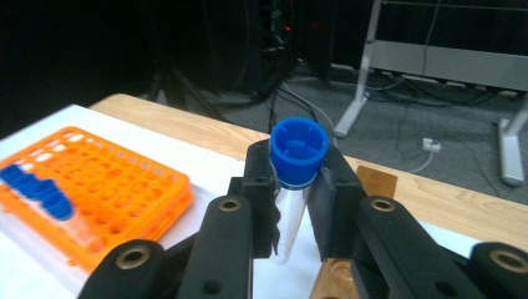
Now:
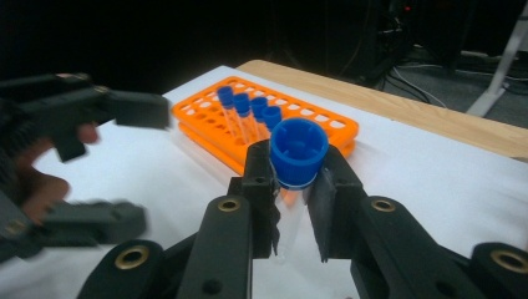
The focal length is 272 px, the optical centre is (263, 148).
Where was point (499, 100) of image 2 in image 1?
[364, 107]
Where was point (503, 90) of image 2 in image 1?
[365, 98]
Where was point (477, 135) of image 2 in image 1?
hidden
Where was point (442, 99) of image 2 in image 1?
[323, 108]
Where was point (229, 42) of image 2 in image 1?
[108, 64]
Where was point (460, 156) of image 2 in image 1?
hidden
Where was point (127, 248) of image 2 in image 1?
on the gripper
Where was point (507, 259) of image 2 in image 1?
on the gripper
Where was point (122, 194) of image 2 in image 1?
out of view
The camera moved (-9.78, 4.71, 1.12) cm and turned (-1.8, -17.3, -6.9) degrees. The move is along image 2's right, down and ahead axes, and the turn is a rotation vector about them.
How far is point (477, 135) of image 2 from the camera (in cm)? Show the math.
Same point in image 1: hidden, so can't triangulate
Estimated depth ≈ 35.7 cm
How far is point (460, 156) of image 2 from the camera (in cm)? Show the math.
Same point in image 1: hidden, so can't triangulate
Estimated depth ≈ 30.7 cm
